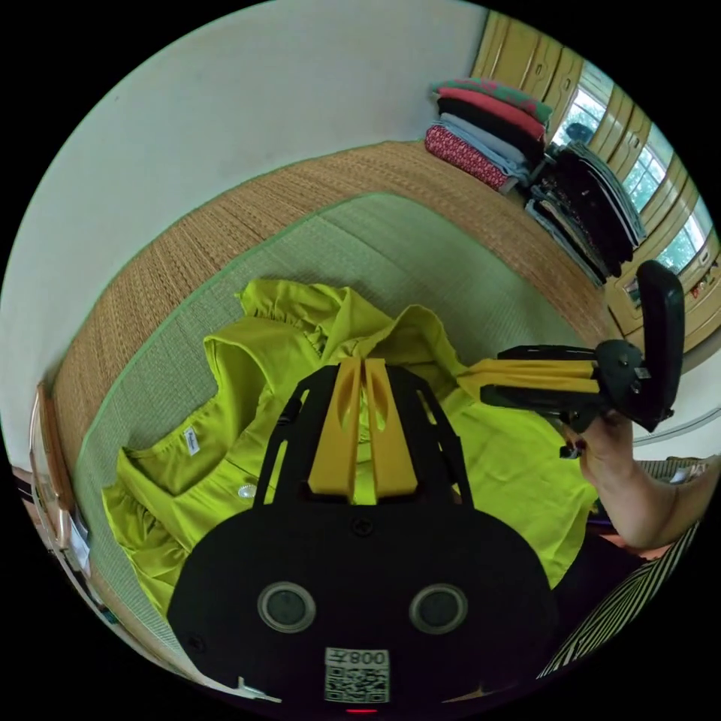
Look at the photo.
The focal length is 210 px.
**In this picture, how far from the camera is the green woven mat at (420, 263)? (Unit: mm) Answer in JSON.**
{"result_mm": 352}

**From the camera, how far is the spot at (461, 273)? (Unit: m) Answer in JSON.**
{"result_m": 0.358}

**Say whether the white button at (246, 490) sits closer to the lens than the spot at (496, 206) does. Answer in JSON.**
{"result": true}

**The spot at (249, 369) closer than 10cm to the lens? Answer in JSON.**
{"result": false}

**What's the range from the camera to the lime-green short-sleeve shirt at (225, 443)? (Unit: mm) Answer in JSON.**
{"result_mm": 229}

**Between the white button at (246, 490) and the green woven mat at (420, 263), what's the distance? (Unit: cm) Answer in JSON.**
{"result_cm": 44.0}

